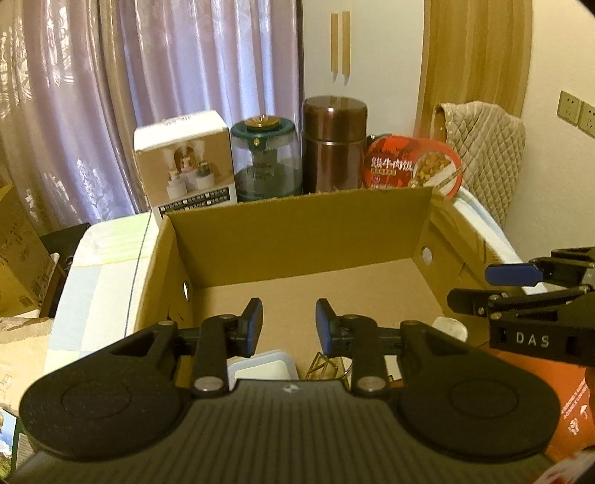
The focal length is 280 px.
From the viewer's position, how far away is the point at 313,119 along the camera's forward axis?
40.1 cm

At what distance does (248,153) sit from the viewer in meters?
0.389

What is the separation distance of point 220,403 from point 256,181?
385 millimetres

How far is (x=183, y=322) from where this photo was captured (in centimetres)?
27.1

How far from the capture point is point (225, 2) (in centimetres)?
82.3

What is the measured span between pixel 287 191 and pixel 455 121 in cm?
41.3

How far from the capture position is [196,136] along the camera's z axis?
0.332m

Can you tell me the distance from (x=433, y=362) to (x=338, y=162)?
1.330 feet

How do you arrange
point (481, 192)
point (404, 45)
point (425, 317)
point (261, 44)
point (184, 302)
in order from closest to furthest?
1. point (184, 302)
2. point (425, 317)
3. point (404, 45)
4. point (481, 192)
5. point (261, 44)

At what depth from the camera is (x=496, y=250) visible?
0.401m

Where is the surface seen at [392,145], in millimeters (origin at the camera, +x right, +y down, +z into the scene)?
(186, -168, 466)

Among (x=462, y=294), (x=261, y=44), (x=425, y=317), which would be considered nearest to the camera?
(x=462, y=294)

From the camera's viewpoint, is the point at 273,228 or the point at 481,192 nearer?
the point at 273,228

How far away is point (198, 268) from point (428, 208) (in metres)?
0.308

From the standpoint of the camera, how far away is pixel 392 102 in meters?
0.610

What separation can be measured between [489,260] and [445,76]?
48.2 centimetres

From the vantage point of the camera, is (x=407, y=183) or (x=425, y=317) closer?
(x=425, y=317)

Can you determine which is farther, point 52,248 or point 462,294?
point 52,248

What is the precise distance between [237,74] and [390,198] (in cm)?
104.4

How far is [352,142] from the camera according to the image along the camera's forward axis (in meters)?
0.421

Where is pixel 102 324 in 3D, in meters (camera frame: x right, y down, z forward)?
(-0.262, 0.123, 0.307)

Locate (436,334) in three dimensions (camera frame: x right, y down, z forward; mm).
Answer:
(51, 34, 83)

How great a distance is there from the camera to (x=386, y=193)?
312 millimetres
